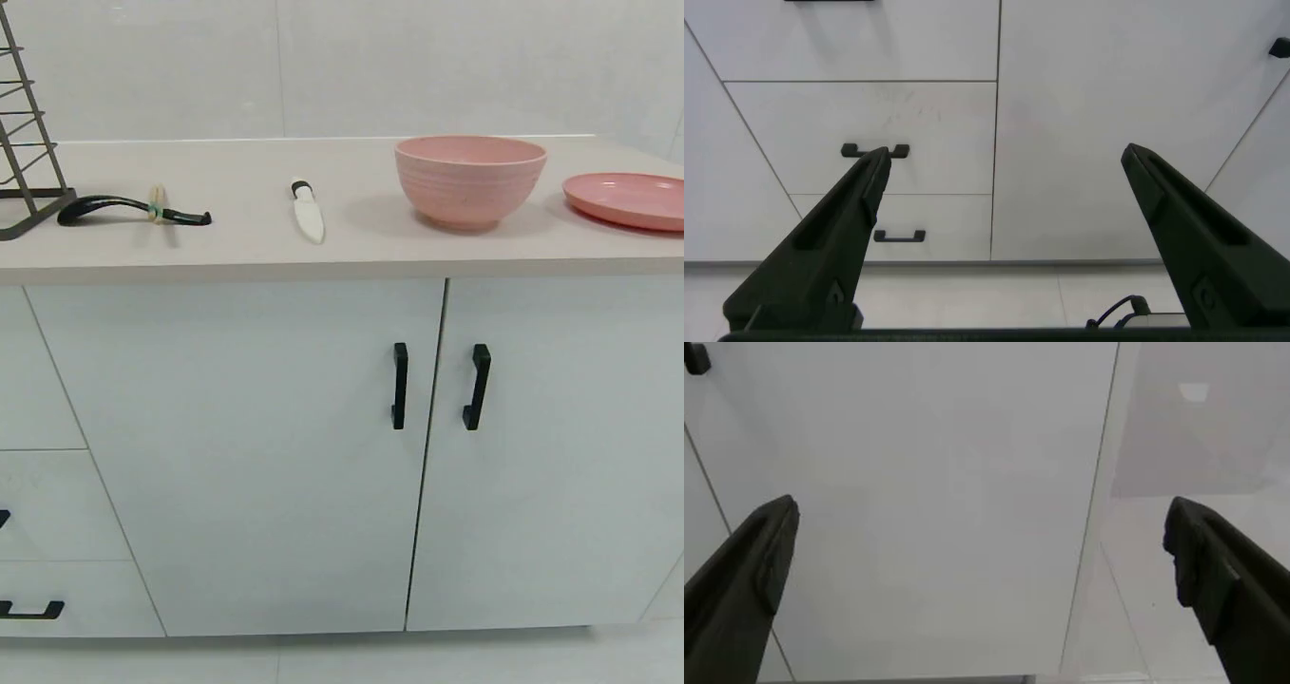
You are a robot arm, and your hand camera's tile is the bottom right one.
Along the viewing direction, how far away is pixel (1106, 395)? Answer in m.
0.431m
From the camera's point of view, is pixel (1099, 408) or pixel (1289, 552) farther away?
pixel (1289, 552)
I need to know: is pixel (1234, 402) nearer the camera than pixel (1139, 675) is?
no
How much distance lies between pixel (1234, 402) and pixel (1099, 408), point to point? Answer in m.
0.803m
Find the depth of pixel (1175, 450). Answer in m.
1.166m
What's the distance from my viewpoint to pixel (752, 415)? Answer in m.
0.427m
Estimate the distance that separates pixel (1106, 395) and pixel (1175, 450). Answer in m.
0.807m
